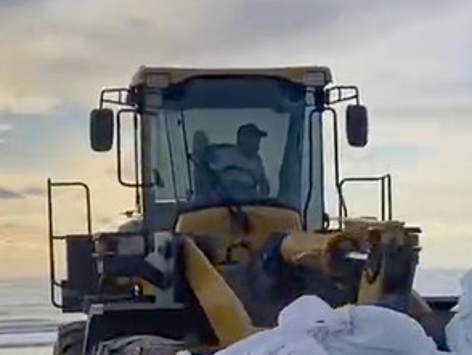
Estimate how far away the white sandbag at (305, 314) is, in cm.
584.8
